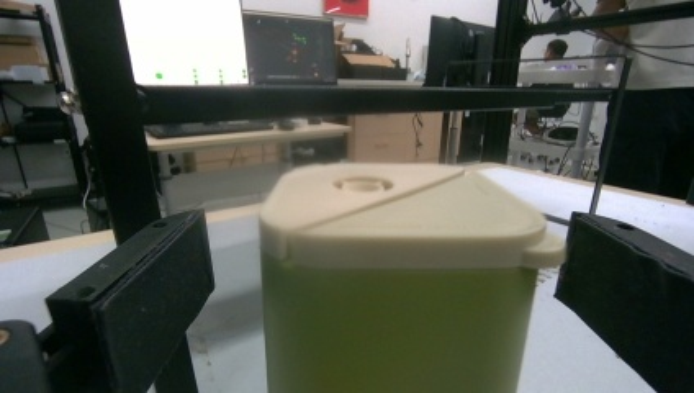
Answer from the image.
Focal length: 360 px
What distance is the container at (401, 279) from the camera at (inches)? Its depth is about 2.6in.
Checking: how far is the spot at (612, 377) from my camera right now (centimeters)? Close to 19.5cm.
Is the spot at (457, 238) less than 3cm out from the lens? no
